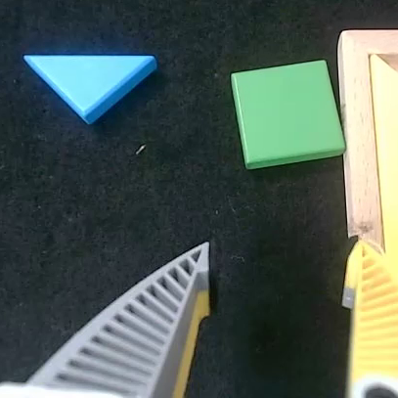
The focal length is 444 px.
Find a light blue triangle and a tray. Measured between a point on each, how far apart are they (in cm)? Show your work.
Light blue triangle: pixel (93, 79), depth ≈ 15.9 cm
Tray: pixel (356, 136), depth ≈ 15.7 cm
Gap across the image ≈ 9.6 cm
Depth gap = 15.9 - 15.7 = 0.2 cm
Straight-line distance = √(gap across the image² + depth gap²) = √(9.6² + 0.2²) = 9.6 cm
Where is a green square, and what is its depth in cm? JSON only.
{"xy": [287, 113], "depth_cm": 15.5}
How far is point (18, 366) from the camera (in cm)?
14.3
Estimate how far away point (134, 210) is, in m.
0.16
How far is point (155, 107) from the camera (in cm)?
16.5
